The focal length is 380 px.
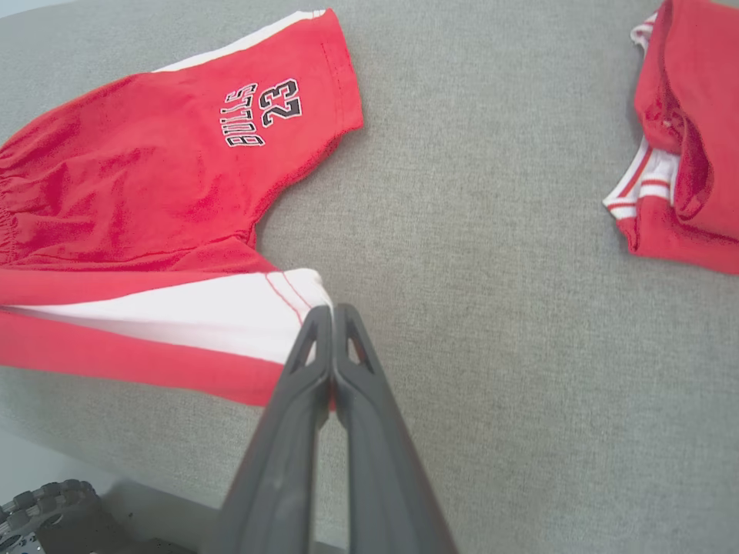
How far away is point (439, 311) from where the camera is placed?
23.1 cm

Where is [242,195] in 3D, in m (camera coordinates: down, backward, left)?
(-0.058, -0.266, 0.089)

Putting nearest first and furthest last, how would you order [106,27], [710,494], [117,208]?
1. [710,494]
2. [117,208]
3. [106,27]

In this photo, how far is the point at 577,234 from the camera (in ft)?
0.77

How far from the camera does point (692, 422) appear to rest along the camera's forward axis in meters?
0.20

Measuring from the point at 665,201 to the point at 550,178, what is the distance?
6.3cm

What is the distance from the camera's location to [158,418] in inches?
9.20

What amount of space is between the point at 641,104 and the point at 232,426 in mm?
327

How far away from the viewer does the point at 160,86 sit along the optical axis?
30.4 cm

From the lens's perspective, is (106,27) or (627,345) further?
(106,27)

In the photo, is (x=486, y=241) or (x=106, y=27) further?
(x=106, y=27)

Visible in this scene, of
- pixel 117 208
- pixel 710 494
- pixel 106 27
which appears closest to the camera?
pixel 710 494

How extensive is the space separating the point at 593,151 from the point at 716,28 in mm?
107

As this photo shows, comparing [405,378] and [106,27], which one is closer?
[405,378]

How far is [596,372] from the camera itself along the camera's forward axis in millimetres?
211

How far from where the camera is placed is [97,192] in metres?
0.28

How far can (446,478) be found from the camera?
20.6cm

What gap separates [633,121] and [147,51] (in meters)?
0.41

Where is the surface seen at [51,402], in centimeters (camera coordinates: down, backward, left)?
(9.0, -24.8, 22.9)

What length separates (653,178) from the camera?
22.6cm

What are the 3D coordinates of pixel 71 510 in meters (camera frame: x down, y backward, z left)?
(0.149, -0.213, 0.190)

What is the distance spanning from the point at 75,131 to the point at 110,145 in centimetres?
3.9

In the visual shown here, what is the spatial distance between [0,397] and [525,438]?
0.37 m
